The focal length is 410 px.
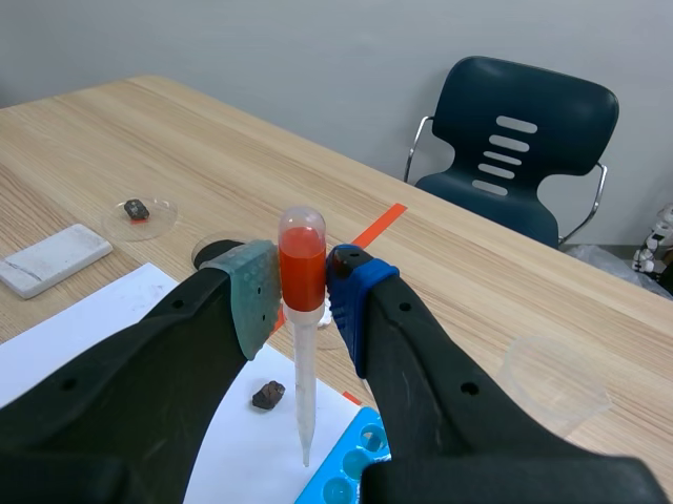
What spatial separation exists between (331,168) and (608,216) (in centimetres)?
139.7

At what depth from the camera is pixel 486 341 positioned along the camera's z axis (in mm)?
461

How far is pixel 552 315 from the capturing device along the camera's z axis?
1.655 feet

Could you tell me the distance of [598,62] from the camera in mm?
1139

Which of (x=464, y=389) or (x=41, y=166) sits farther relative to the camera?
(x=41, y=166)

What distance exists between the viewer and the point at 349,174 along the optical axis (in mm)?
689

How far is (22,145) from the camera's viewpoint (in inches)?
24.91

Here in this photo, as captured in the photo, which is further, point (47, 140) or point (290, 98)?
point (290, 98)

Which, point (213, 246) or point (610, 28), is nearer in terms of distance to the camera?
point (213, 246)

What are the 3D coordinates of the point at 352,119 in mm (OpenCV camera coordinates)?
(30, -395, 1241)

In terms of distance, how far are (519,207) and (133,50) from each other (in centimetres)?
115.2

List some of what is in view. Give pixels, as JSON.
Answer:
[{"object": "plastic pipette", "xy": [303, 383]}]

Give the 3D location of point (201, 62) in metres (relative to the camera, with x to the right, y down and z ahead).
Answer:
(-0.381, -0.507, 1.102)

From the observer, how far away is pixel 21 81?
1.11m

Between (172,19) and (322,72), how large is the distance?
0.40 m

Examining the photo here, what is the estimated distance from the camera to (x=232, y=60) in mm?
1103

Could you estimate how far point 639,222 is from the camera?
1.62 meters

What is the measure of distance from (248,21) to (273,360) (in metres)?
0.95
